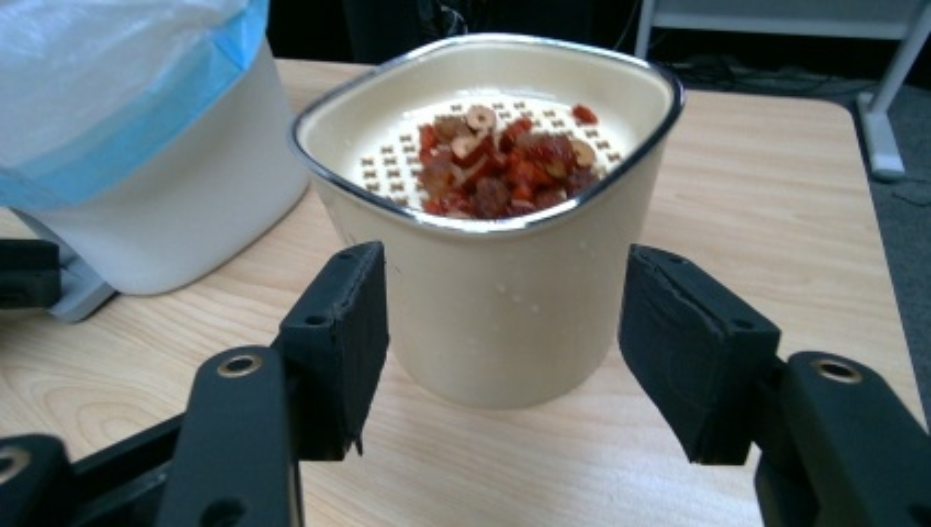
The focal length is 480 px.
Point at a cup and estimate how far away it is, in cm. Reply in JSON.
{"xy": [495, 264], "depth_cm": 15.6}
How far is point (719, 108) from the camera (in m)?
0.425
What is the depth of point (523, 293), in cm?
16.8
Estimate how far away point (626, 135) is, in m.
0.220
